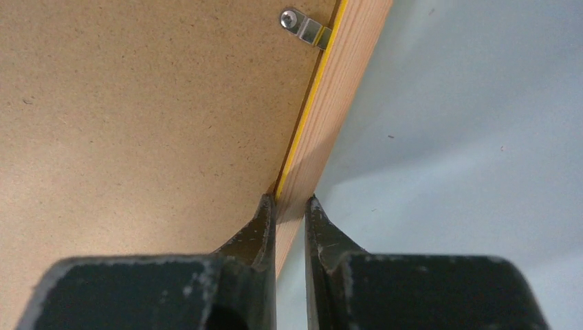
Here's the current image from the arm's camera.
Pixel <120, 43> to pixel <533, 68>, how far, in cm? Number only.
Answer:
17.3
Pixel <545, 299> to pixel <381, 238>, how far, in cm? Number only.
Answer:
15.6
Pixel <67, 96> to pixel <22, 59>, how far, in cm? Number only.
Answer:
1.9
